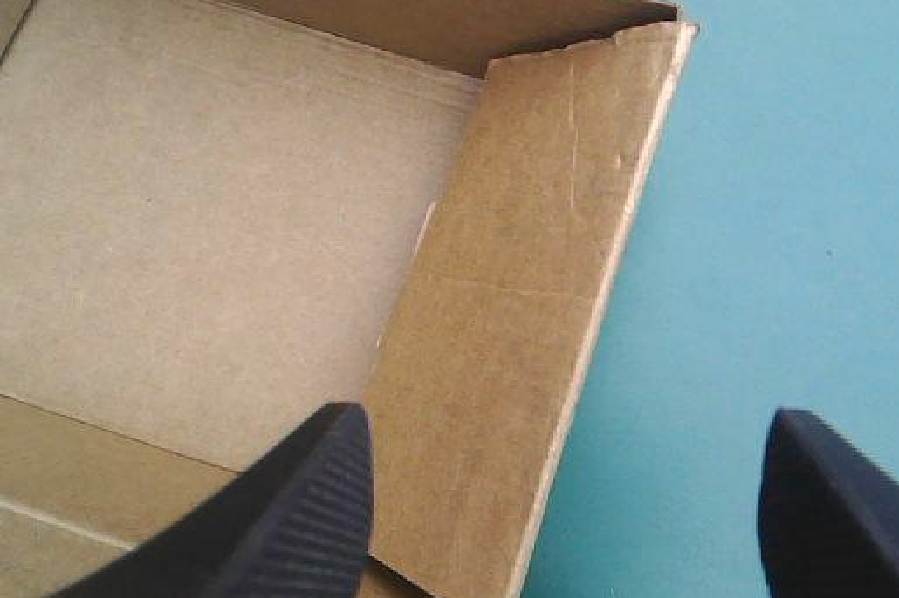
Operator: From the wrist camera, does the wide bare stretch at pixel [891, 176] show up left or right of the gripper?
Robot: From what I can see, right.
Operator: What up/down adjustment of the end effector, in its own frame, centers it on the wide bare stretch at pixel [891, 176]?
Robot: It's 2.7 centimeters down.
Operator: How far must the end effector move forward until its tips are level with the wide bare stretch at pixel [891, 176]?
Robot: 23.6 centimeters ahead.
